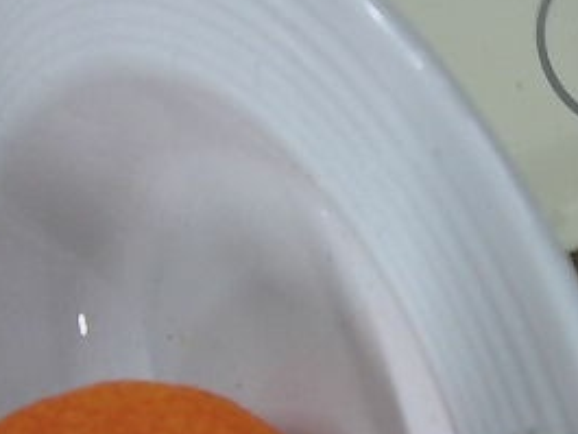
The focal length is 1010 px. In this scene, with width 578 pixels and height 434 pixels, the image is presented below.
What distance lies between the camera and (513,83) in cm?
24.3

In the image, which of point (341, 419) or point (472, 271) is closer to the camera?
point (472, 271)

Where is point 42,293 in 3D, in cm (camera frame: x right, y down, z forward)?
(-4.7, 1.5, 20.5)

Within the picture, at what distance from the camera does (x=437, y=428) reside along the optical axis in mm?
152

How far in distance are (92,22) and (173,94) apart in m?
0.01

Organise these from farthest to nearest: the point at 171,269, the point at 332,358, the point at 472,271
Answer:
1. the point at 171,269
2. the point at 332,358
3. the point at 472,271

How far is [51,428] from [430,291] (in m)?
0.07

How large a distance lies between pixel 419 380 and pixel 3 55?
0.277 ft

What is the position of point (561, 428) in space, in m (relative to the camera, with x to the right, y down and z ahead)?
(0.030, 0.023, 0.107)

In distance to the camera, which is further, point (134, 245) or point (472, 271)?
point (134, 245)

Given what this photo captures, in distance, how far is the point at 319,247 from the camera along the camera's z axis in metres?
0.16

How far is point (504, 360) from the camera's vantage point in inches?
4.42

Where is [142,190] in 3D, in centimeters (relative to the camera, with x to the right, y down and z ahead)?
(-2.5, -0.5, 18.3)

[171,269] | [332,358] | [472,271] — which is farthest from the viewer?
[171,269]

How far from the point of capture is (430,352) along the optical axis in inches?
4.75

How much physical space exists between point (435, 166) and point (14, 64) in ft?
0.28

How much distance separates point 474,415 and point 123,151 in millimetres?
84

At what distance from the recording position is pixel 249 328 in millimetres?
182

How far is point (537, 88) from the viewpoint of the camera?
0.24 m

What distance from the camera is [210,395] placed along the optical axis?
172mm

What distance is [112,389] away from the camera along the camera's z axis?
166 mm

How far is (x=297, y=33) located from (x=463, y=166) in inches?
1.04

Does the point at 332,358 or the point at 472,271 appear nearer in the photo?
the point at 472,271
